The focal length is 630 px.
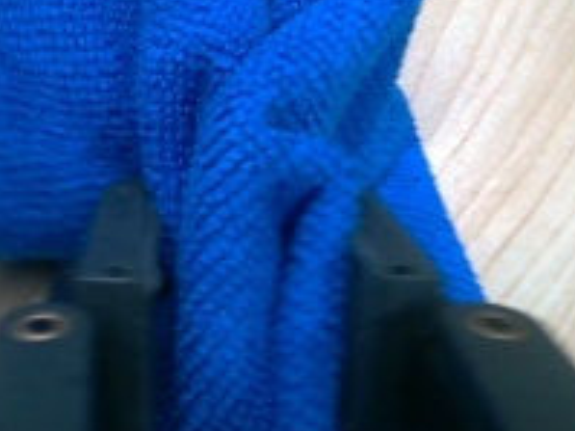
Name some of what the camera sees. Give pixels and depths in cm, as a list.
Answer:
- blue cloth [163,91]: 8.6 cm

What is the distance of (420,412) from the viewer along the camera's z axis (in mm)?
77

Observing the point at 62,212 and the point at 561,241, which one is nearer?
the point at 62,212

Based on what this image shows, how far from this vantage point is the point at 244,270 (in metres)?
0.08

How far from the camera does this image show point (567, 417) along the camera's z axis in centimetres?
6.2

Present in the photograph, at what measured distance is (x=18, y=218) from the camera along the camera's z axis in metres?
0.09

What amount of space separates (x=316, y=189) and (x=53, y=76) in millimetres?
40

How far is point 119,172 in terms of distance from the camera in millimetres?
90

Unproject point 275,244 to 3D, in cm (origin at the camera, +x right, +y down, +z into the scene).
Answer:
(-0.2, 0.4, 8.7)

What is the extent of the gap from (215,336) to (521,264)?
7.3cm

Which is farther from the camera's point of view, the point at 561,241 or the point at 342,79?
the point at 561,241

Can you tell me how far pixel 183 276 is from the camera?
0.08 metres

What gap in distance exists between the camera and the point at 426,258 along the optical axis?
0.08 meters

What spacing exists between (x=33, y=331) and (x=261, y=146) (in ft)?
0.12

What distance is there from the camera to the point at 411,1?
0.10 meters

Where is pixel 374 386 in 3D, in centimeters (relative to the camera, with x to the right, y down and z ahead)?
(1.0, 2.0, 7.9)

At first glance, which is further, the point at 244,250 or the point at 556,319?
the point at 556,319

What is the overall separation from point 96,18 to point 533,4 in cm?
11.6
